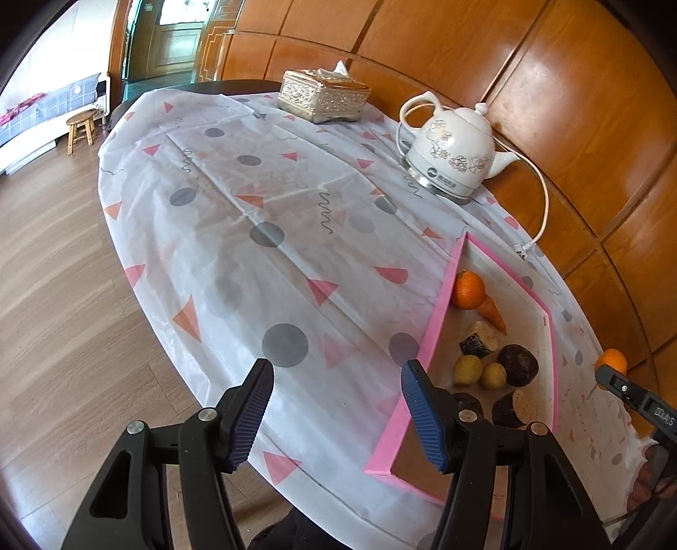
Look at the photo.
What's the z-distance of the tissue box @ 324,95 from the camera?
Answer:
Somewhere near 38.6 centimeters.
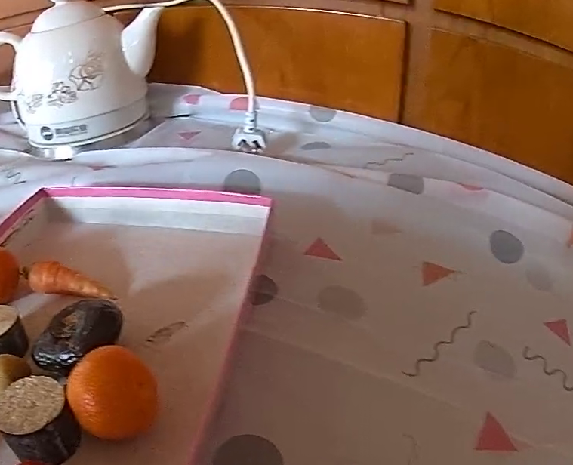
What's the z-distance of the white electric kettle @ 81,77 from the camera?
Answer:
Somewhere near 43.2 centimeters.
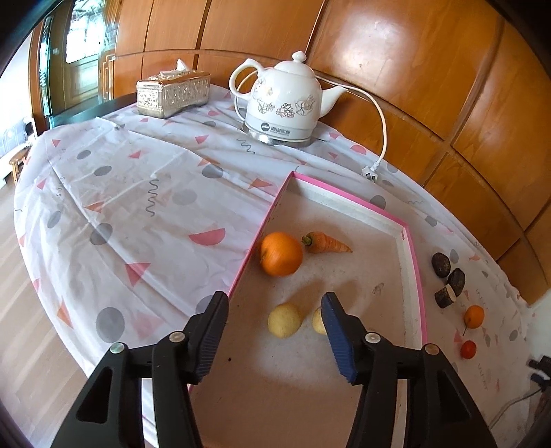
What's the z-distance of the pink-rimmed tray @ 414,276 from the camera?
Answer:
Somewhere near 20.9 centimeters.
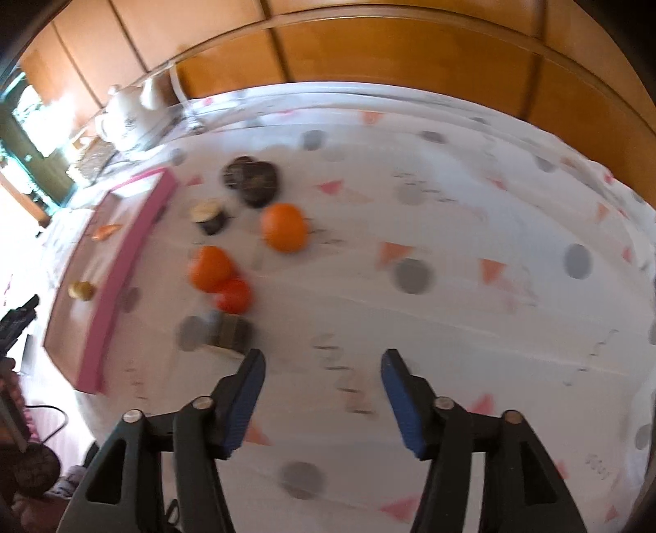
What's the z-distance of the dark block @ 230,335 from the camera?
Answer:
Somewhere near 15.7 centimeters.
